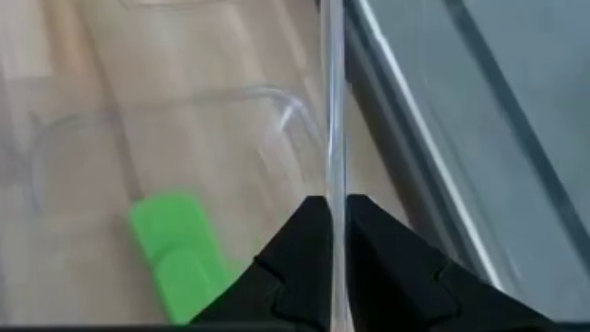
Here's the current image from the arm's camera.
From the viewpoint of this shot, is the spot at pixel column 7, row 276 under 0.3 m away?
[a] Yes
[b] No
a
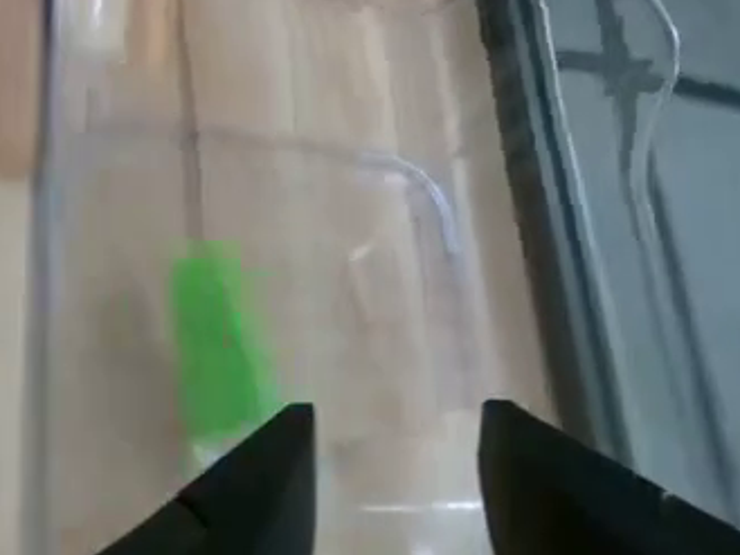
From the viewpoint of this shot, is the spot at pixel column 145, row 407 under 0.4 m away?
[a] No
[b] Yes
b
